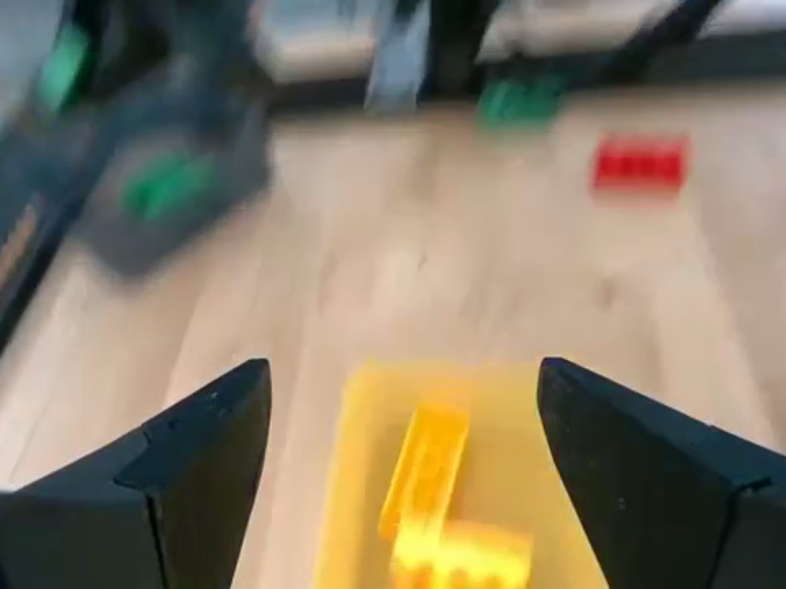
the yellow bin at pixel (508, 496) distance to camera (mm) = 292
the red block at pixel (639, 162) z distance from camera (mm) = 390
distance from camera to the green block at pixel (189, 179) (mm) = 418
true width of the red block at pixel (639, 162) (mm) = 39
